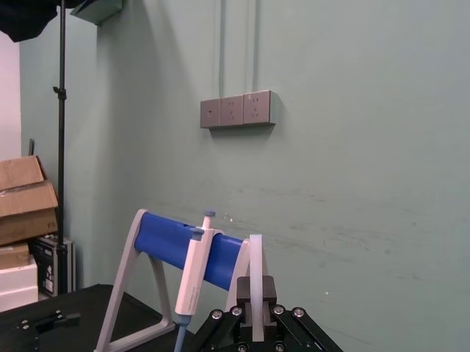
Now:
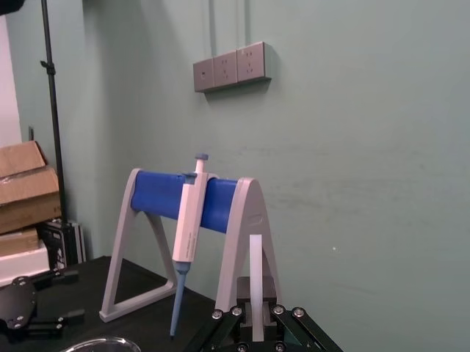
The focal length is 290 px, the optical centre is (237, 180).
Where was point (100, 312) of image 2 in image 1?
[95, 351]
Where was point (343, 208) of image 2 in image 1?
[337, 255]
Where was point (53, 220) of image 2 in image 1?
[46, 236]
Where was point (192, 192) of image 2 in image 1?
[198, 248]
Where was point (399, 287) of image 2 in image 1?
[388, 338]
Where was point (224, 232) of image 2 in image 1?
[227, 289]
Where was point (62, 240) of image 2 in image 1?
[53, 258]
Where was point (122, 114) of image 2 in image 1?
[126, 138]
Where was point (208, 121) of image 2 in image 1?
[211, 156]
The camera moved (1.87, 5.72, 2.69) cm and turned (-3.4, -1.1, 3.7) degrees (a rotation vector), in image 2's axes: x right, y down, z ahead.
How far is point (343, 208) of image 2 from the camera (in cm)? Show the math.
Same point in image 1: (337, 255)
Lens distortion: small
Without the rotation = (337, 255) rotated by (3.4, 1.1, -3.7) degrees = (346, 231)
Parallax in y = 231 - 208 = 23 px
Pixels from centre = 231 - 180 = 51 px
Depth = (focal length * move down - pixels from centre * move ahead) / parallax = (290 * 5.72 - 51 * 2.69) / 23 = (1658.8 - 137.19) / 23 = 1521.61 / 23 = 66.2 cm
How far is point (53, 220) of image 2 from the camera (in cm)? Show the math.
Same point in image 1: (46, 236)
Lens distortion: small
Without the rotation = (46, 236) rotated by (3.4, 1.1, -3.7) degrees = (59, 229)
Parallax in y = 229 - 220 = 9 px, too small to triangulate
Estimated depth ~ 163.5 cm
